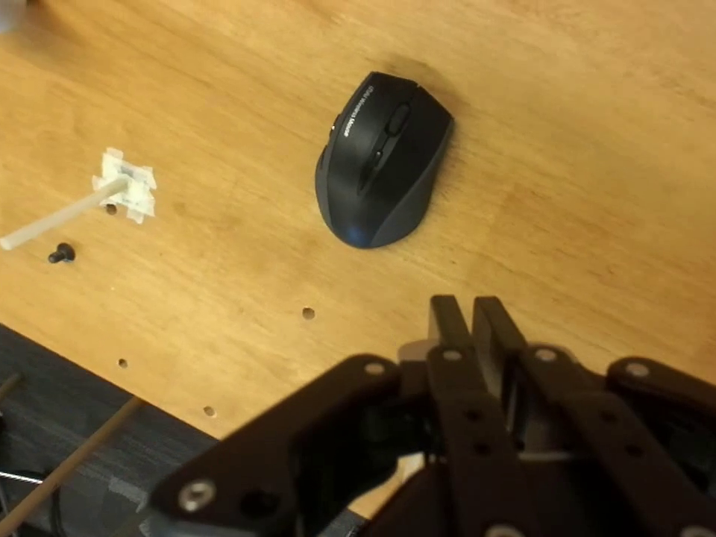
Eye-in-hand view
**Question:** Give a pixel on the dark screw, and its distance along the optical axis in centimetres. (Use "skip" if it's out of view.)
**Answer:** (63, 254), 42 cm

